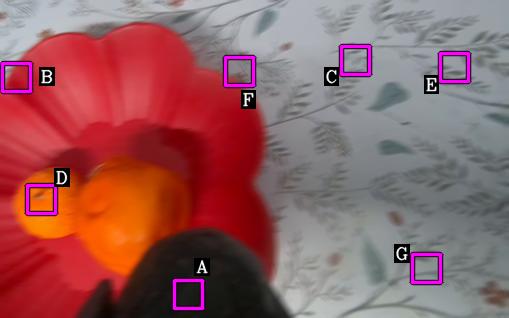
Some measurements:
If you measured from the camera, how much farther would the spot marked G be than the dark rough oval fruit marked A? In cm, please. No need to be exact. 16
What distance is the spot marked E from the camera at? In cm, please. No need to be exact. 27
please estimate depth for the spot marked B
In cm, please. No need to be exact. 19
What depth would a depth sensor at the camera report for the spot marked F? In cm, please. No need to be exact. 26
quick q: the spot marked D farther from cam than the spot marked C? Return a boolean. False
